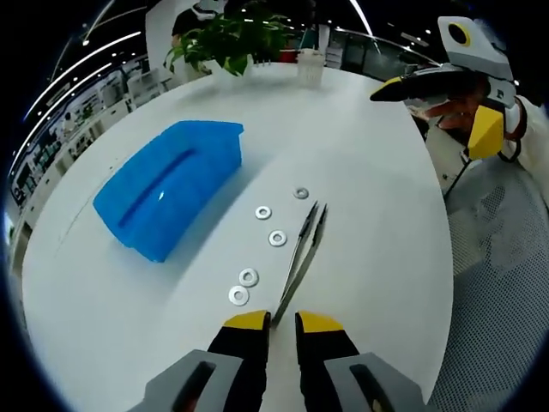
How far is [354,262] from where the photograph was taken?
0.478 ft

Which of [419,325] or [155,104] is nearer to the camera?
[419,325]

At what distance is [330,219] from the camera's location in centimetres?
17.1

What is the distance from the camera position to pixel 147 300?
0.383 feet

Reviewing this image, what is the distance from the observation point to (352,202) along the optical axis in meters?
0.18

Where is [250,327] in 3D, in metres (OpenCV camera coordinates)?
(-0.018, 0.054, 0.081)

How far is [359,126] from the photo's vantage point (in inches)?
11.87

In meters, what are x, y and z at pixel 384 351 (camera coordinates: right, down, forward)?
(0.078, 0.101, 0.100)

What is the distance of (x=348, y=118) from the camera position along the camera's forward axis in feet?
1.06

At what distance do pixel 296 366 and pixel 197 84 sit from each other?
1011 mm

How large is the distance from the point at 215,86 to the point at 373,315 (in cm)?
80.1

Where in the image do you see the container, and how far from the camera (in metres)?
(162, 197), 0.116 metres

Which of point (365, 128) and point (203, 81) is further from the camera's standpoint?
point (203, 81)

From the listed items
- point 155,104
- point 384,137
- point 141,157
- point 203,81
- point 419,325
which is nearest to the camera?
point 419,325

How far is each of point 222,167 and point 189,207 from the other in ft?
0.19

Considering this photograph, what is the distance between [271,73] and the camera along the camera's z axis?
66.0 cm

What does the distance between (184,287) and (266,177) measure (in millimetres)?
143

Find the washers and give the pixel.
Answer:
[277, 238]

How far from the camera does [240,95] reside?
0.41 m
